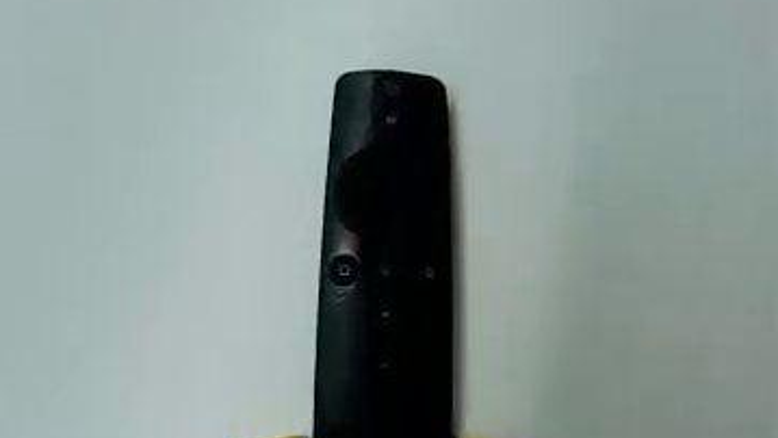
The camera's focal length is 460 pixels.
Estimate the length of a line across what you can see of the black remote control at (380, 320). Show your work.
Physical size ~ 3.4 cm
Endpoints: (319, 316), (450, 325)
Size in pixels = sqrt((450 - 319)**2 + (325 - 316)**2) = 131 px
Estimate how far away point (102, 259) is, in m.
0.15
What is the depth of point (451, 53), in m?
0.16
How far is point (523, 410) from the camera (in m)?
0.12
